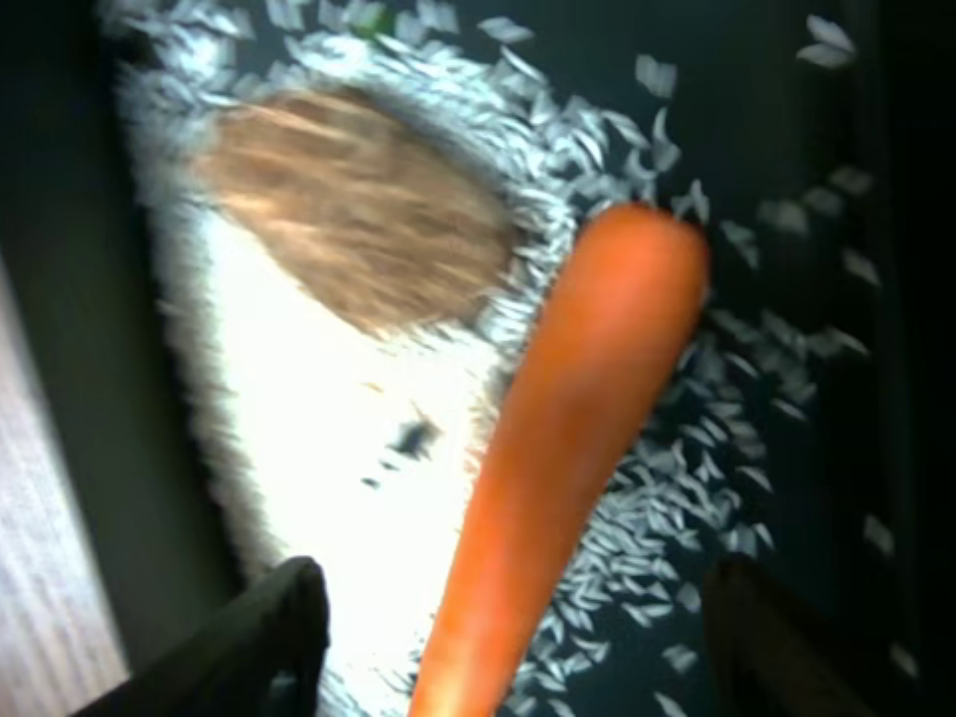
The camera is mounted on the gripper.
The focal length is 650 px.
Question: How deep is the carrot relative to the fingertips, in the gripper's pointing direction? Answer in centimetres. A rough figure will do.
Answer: About 3cm

